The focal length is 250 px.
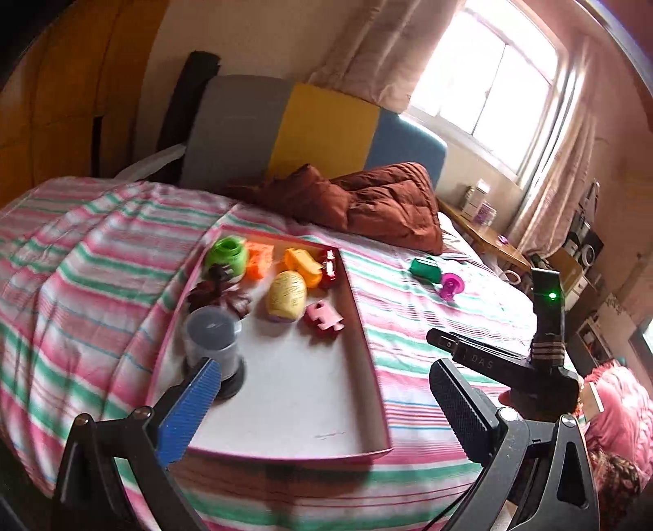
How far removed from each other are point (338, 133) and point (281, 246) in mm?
763

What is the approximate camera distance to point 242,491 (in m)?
0.132

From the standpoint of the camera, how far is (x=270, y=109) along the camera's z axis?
804 millimetres

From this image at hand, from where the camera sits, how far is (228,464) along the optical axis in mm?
145

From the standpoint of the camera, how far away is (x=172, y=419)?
0.065 m

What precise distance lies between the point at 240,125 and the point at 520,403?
111.5 cm

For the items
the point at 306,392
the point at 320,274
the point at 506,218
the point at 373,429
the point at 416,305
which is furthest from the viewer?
the point at 506,218

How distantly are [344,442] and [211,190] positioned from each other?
1.044 metres

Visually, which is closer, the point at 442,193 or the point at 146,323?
the point at 146,323

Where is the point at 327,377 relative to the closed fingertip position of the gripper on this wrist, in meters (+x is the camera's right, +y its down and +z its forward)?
(0.004, 0.056, 0.107)

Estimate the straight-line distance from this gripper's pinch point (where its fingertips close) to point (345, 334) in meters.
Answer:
0.161

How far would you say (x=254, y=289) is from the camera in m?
0.301

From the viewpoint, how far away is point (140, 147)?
977 millimetres

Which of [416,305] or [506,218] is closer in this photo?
[416,305]

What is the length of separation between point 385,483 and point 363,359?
0.419ft

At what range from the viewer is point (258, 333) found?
0.254m

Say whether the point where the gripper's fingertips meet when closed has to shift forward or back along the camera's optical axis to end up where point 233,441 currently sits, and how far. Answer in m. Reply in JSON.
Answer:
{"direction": "forward", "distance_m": 0.029}

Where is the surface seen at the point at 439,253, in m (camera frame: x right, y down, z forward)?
(0.322, -0.091, 0.644)

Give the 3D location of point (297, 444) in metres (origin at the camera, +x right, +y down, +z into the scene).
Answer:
(-0.021, 0.129, 0.175)

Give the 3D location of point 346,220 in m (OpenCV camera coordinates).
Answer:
(0.045, -0.132, 0.497)

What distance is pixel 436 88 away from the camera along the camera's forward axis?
99.8cm

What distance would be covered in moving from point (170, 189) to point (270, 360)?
46.3 cm

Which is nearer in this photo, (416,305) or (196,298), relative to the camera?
(196,298)

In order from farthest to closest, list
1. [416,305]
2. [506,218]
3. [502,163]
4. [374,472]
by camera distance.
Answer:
[506,218], [502,163], [416,305], [374,472]

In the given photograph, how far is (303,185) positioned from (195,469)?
0.459 metres

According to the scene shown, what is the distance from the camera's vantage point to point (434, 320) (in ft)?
1.273

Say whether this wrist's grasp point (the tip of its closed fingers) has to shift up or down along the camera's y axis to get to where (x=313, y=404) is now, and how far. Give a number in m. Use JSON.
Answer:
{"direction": "down", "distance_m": 0.072}
